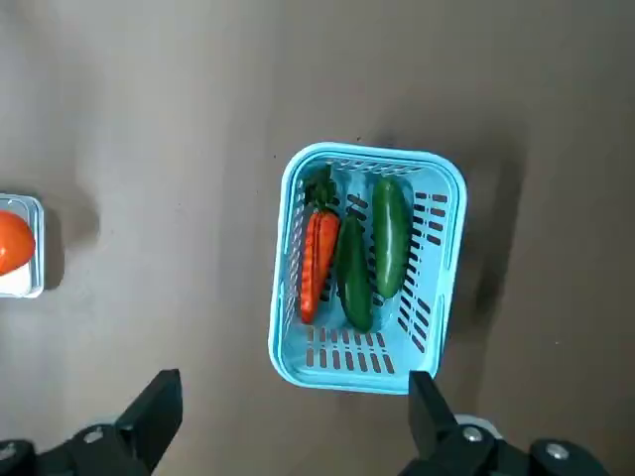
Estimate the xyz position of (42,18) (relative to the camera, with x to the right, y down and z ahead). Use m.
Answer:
(-0.371, -0.297, 0.513)

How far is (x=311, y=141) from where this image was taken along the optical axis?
54.5 centimetres

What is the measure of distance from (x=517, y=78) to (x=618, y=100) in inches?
5.94

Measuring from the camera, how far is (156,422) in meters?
0.117

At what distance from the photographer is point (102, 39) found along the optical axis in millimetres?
518

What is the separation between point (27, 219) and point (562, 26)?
78.4 cm

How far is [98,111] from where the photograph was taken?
533 mm

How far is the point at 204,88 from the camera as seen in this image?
0.531 meters

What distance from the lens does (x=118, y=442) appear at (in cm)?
9.4

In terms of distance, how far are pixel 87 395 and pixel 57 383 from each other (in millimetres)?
50

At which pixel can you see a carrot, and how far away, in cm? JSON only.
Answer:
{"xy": [317, 263], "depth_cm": 53.5}

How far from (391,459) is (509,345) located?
26.8 centimetres

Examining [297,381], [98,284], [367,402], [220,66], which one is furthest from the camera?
[367,402]

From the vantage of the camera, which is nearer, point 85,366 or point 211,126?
point 211,126

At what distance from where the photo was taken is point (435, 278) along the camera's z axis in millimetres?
452

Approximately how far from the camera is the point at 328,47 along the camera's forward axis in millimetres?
526

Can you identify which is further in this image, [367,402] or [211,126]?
[367,402]

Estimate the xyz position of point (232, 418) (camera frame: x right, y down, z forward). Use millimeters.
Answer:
(-138, 287, 611)
